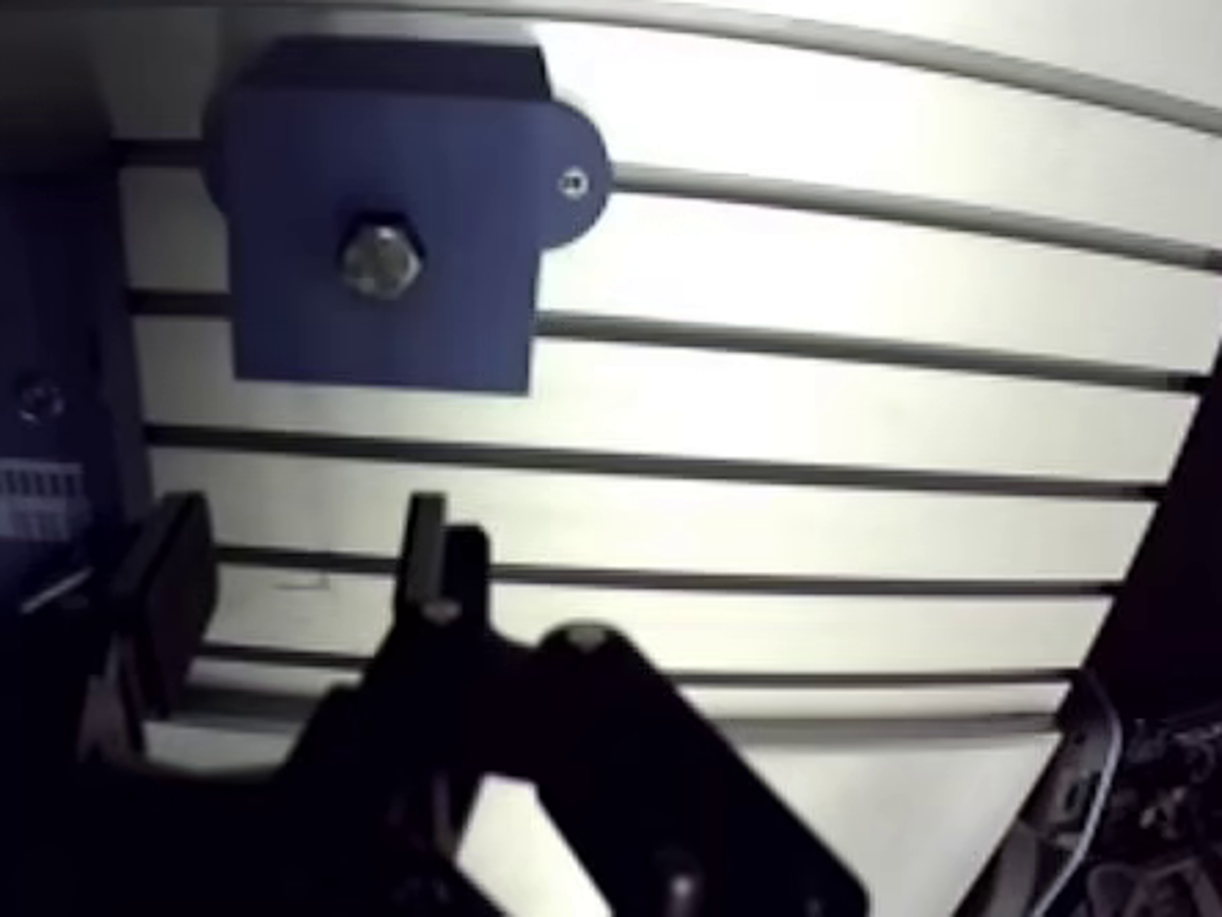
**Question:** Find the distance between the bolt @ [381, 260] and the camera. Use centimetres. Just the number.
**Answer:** 23.6

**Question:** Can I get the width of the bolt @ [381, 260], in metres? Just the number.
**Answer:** 0.019

